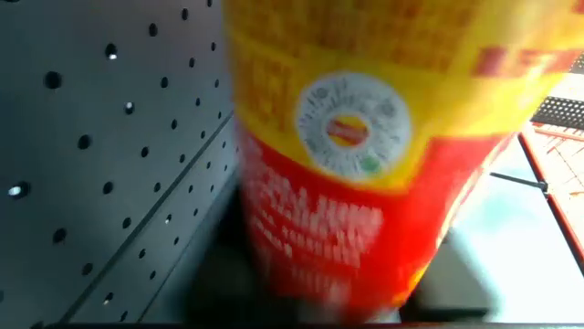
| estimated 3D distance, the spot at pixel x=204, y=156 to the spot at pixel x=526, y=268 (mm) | 246 |
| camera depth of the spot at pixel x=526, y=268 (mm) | 221 |
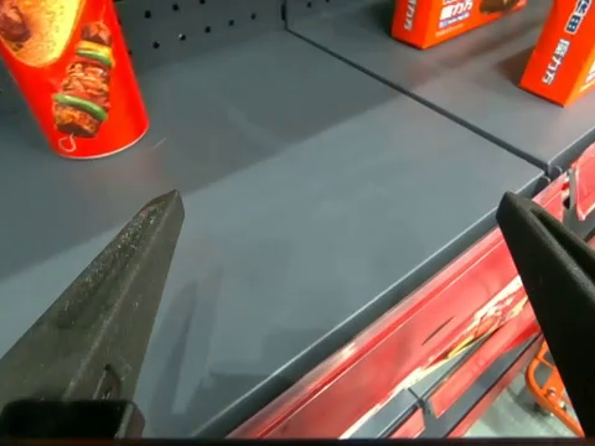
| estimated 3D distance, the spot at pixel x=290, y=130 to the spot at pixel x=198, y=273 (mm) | 125 |
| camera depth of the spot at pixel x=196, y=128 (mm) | 284 |
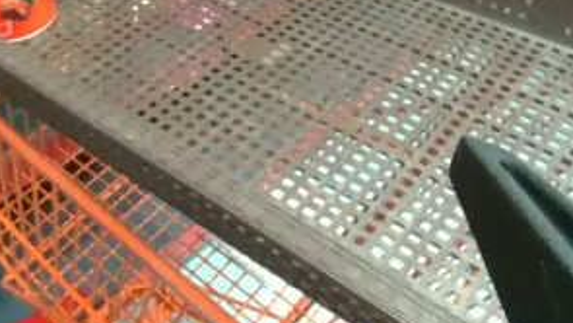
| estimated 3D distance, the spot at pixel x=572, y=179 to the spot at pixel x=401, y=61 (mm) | 133 |
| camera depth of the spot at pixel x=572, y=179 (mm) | 404 |
